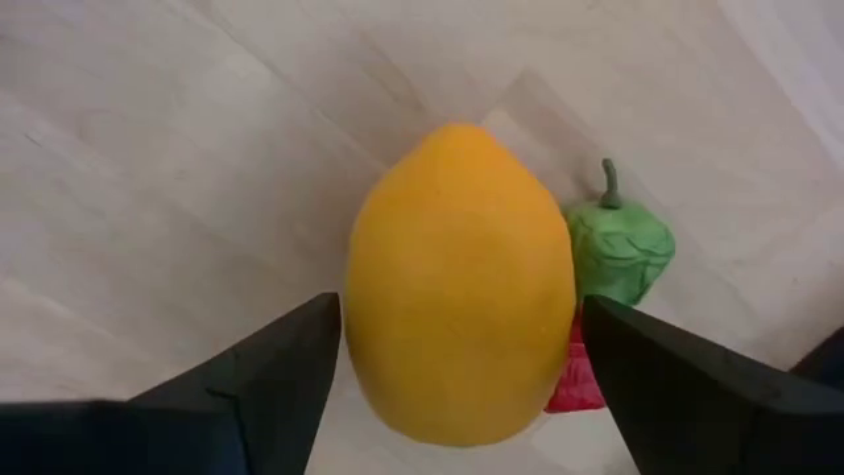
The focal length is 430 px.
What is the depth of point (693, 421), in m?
0.068
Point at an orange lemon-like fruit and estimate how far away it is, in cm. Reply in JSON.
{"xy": [462, 265], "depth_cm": 8.5}
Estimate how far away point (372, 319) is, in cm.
9.0
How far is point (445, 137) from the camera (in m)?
0.093
